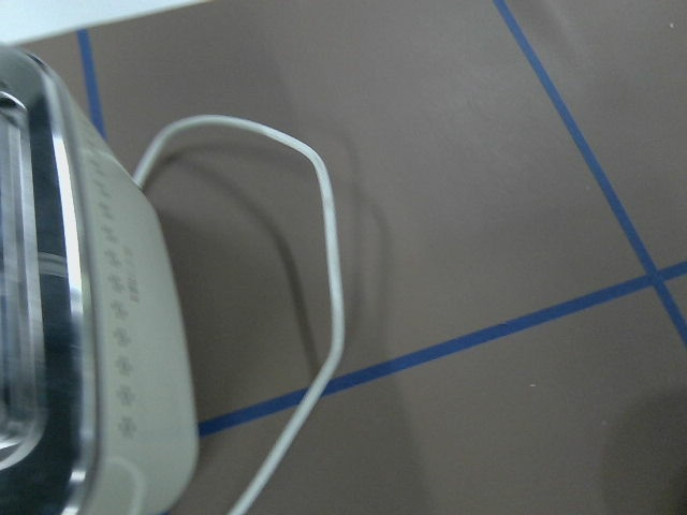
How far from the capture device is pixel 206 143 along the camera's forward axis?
0.373 metres

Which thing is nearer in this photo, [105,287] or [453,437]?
[105,287]

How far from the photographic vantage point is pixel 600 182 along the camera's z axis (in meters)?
0.391

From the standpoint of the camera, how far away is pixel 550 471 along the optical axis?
1.071 ft

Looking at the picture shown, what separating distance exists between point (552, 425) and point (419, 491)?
0.332 ft

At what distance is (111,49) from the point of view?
39.0 cm

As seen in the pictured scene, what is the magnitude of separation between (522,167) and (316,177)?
0.161m

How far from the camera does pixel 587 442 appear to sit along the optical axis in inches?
13.13

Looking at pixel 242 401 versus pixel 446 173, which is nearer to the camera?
pixel 242 401

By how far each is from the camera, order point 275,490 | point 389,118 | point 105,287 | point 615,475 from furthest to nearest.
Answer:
point 389,118 → point 615,475 → point 275,490 → point 105,287

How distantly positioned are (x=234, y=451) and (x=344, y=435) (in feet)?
0.228

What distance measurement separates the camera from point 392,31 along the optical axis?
1.370 ft

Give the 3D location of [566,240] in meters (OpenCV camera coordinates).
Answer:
(0.167, -0.014, 0.375)

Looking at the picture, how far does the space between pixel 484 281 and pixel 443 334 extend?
50 mm

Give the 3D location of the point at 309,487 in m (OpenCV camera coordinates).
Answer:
(-0.021, 0.142, 0.310)

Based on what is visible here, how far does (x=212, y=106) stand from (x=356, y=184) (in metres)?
0.127

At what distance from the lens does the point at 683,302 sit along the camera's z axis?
368 mm

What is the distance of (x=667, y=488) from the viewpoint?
32.9cm

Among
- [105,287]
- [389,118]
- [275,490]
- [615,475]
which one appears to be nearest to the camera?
[105,287]

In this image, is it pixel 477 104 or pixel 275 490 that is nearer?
pixel 275 490

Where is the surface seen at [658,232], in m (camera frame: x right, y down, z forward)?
(0.243, -0.021, 0.383)

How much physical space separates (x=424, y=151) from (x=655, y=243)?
0.190 meters

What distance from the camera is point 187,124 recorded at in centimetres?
37.6
